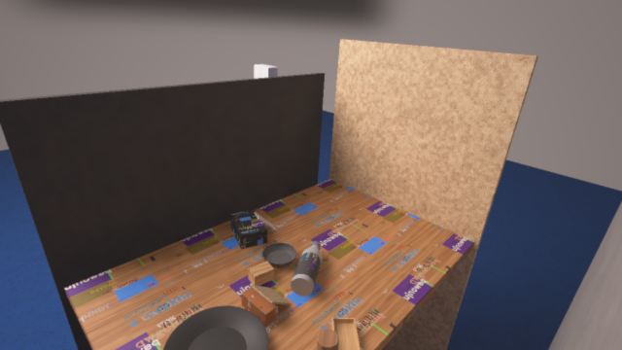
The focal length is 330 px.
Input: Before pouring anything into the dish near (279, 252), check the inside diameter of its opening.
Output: 9.5 centimetres
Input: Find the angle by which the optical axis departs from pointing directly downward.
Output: 66°
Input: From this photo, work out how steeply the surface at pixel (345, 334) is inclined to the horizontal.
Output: 0°
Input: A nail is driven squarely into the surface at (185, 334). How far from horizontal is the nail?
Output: 68°
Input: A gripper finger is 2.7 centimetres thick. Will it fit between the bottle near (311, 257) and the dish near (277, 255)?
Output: nope
